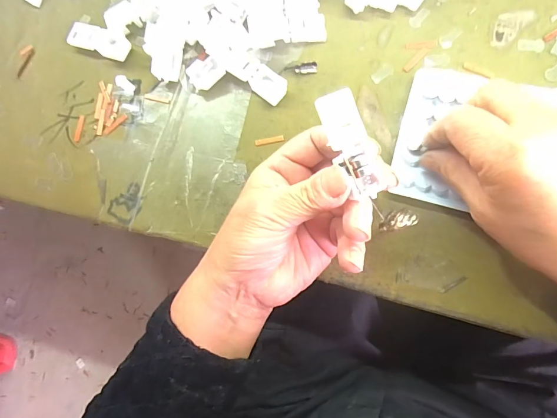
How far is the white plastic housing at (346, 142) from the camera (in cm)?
17.5
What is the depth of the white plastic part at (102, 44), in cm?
28.1
